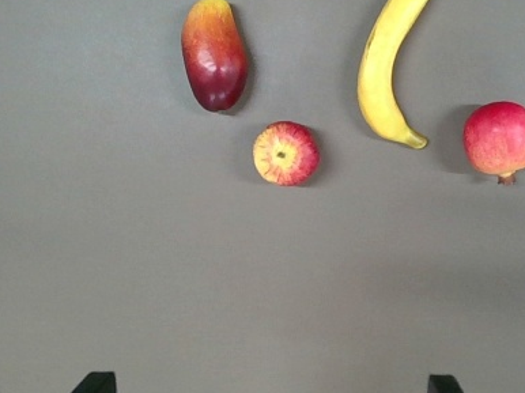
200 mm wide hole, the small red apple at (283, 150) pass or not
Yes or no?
yes
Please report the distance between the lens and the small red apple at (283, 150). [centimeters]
55.4
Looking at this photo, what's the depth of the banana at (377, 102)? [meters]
0.561
